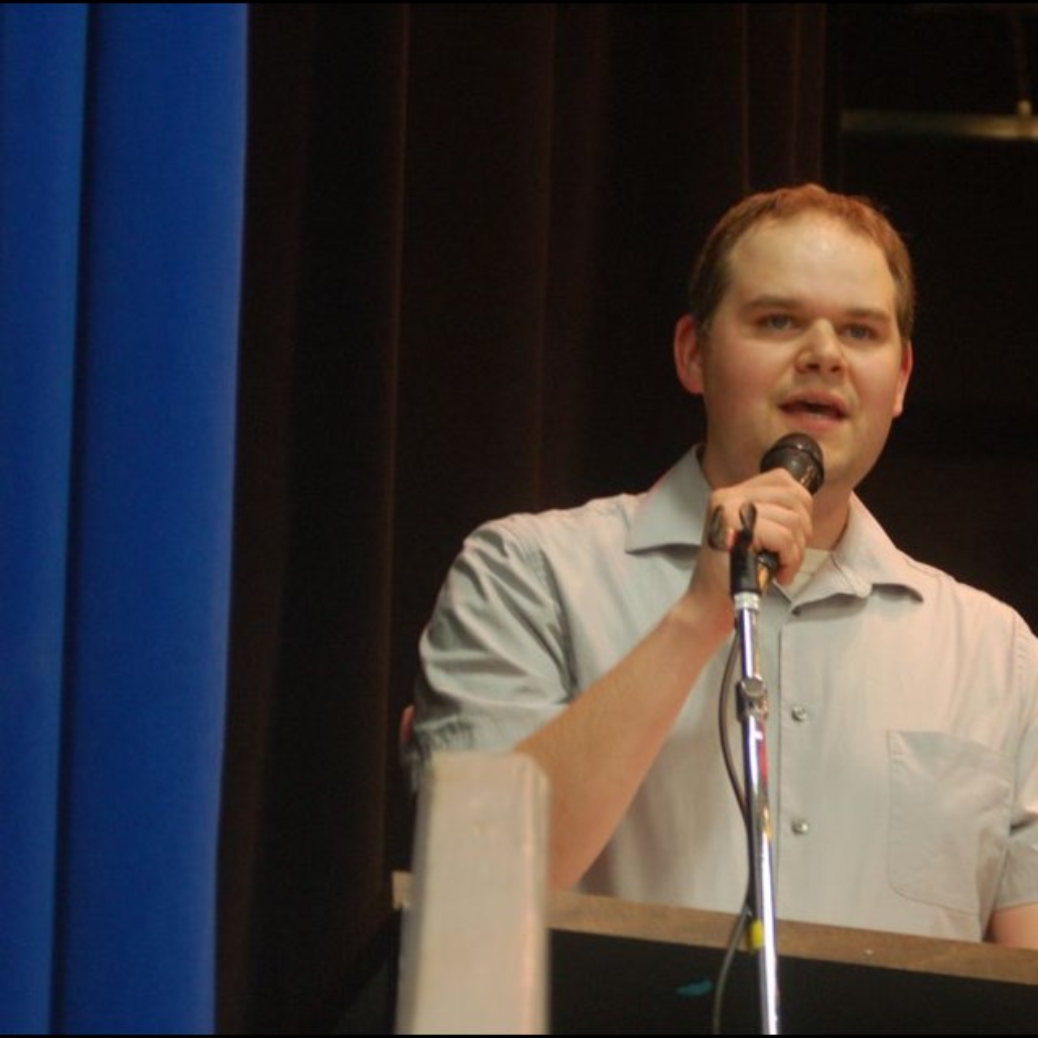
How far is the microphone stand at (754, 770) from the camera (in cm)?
468.4
